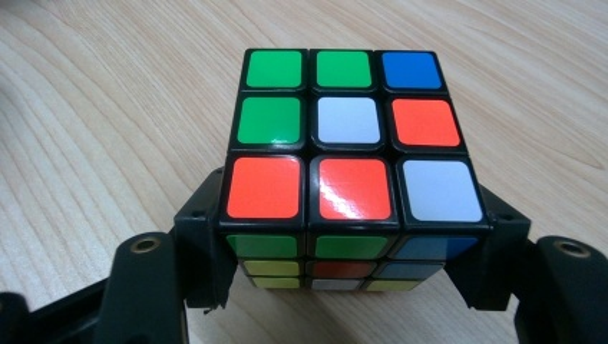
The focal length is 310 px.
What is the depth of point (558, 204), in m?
0.14
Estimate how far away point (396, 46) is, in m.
0.19
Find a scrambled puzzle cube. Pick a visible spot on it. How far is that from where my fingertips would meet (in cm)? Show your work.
Where the fingertips would meet: at (327, 195), depth ~ 11.2 cm
Scrambled puzzle cube: at (352, 204), depth ~ 6.7 cm
Forward = object depth - fingertip depth = 6.7 - 11.2 = -4.5 cm
Right of the fingertips ~ 0.1 cm
Down from the fingertips ~ -0.2 cm
Distance = sqrt(forward**2 + right**2 + down**2) = sqrt((-4.5)**2 + 0.1**2 + (-0.2)**2) = 4.5 cm
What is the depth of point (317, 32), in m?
0.19
